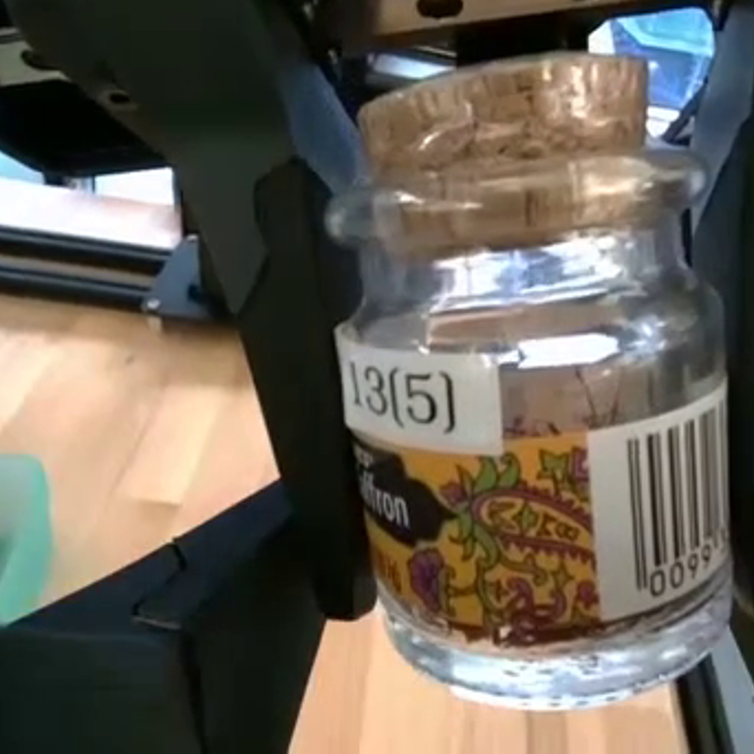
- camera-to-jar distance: 6 cm.
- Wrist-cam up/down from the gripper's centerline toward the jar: Up.
